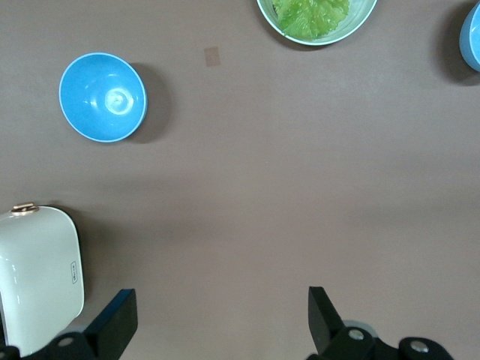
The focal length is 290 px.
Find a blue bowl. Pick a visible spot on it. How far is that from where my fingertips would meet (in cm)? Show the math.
Where the fingertips would meet: pixel (224, 293), depth ~ 16.4 cm
Blue bowl: pixel (102, 94), depth ~ 49.1 cm
Forward = object depth - fingertip depth = 49.1 - 16.4 = 32.7 cm
Right of the fingertips ~ -22.8 cm
Down from the fingertips ~ -21.4 cm
Distance = sqrt(forward**2 + right**2 + down**2) = sqrt(32.7**2 + (-22.8)**2 + (-21.4)**2) = 45.2 cm
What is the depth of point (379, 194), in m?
0.533
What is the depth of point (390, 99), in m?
0.499
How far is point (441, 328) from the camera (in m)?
0.588
